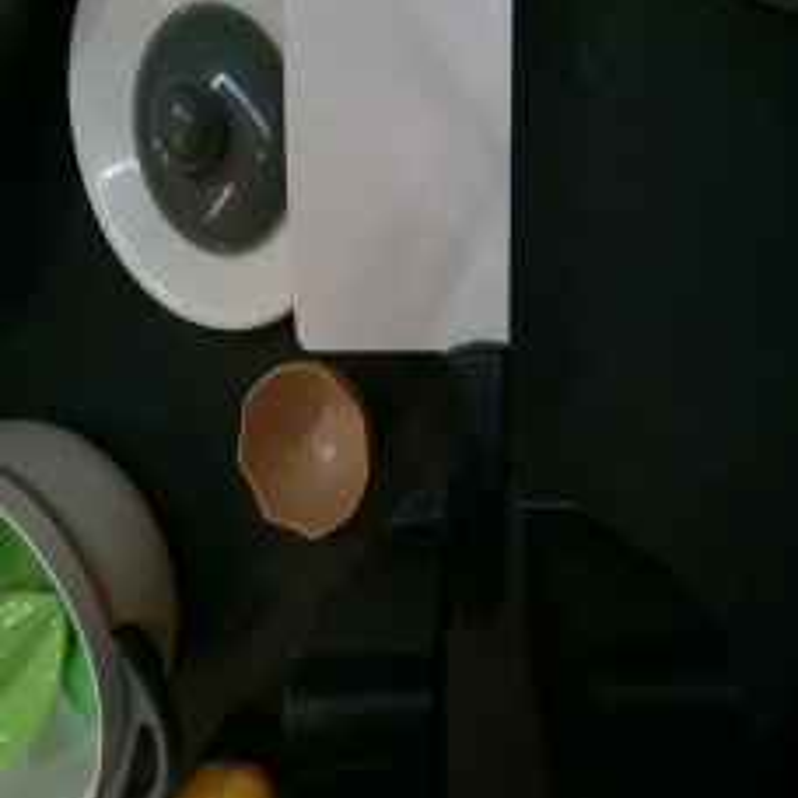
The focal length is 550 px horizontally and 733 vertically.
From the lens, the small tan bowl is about 19.2 cm away.
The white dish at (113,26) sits 18.2 cm from the camera.
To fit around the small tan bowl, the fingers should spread 4.3 cm.
